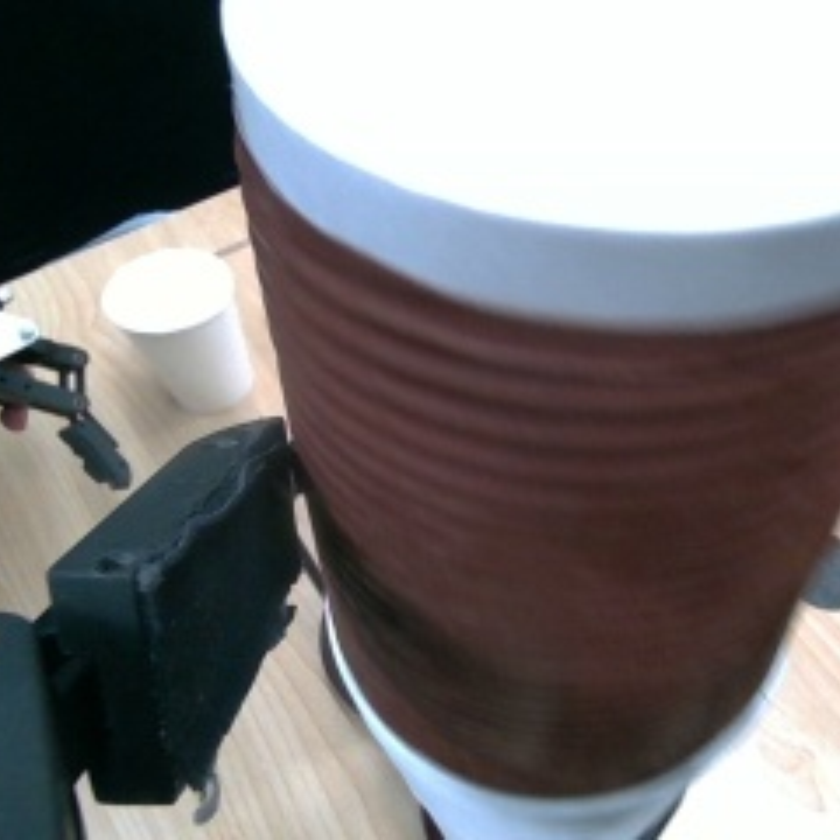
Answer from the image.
est. length of the white cup ... 10.9 centimeters.
the white cup width, estimated ... 6.8 centimeters.
the white cup depth from viewpoint ... 45.9 centimeters.
